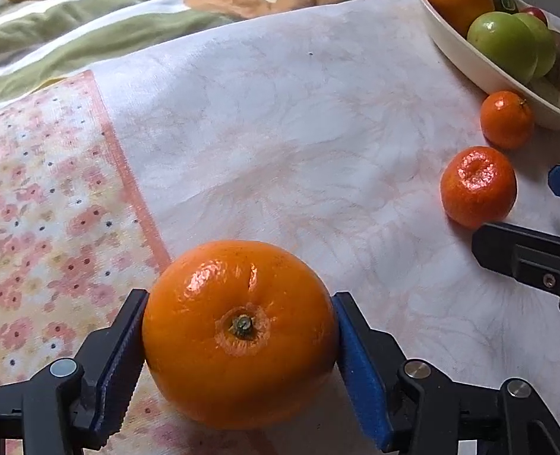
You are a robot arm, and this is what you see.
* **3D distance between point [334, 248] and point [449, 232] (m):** 0.06
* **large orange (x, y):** [239, 333]
